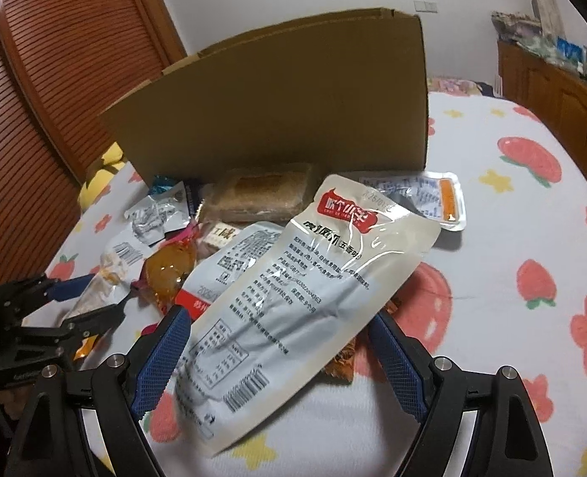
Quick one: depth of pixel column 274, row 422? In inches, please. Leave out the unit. 4.1
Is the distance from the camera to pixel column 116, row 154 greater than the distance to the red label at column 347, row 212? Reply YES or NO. YES
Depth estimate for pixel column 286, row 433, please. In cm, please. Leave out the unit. 9.8
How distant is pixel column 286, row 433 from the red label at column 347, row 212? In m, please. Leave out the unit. 0.117
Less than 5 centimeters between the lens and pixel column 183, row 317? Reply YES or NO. NO
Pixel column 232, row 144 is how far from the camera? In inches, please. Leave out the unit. 8.1
